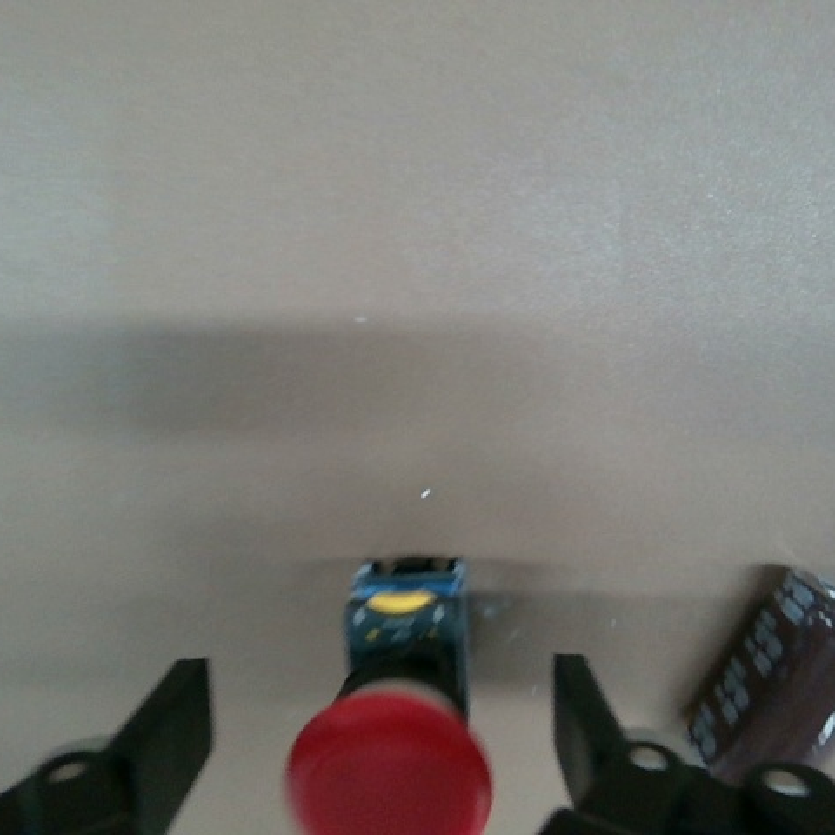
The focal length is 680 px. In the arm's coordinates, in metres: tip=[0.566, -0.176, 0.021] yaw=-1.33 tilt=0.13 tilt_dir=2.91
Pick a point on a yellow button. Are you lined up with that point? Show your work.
Yellow button: pixel (388, 601)
Spot straight below the gripper: (384, 679)
Offset right in the image ≈ 0.001 m
Offset up in the image ≈ 0.021 m
Image right, in the arm's axes = (cos(yaw), sin(yaw)) = (cos(-1.33), sin(-1.33)) = (0.238, -0.971)
Image up, in the arm's axes = (-sin(yaw), cos(yaw)) = (0.971, 0.238)
Move = offset right × image right + offset up × image up = 0.001 × (0.238, -0.971) + 0.021 × (0.971, 0.238) = (0.021, 0.004) m
Target = tip + move = (0.566, -0.176) + (0.021, 0.004) = (0.587, -0.172) m
Distance to move = √(0.021² + 0.004²) = 0.021 m
Lined up (within 0.02 m)? 0.021 ≥ 0.02, so no
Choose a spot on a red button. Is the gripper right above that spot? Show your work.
Red button: pixel (383, 764)
Spot straight below the gripper: (384, 679)
Offset right in the image ≈ 0.005 m
Offset up in the image ≈ 0.012 m (measured parallel to the ground, though from here the point appears below the landing spot)
Image right, in the arm's axes = (cos(yaw), sin(yaw)) = (cos(-1.33), sin(-1.33)) = (0.238, -0.971)
Image up, in the arm's axes = (-sin(yaw), cos(yaw)) = (0.971, 0.238)
Move = offset right × image right + offset up × image up = 0.005 × (0.238, -0.971) + 0.012 × (0.971, 0.238) = (0.013, -0.002) m
Target = tip + move = (0.566, -0.176) + (0.013, -0.002) = (0.579, -0.178) m
Distance to move = √(0.013² + (-0.002)²) = 0.013 m
Lined up (within 0.02 m)? 0.013 < 0.02, so yes
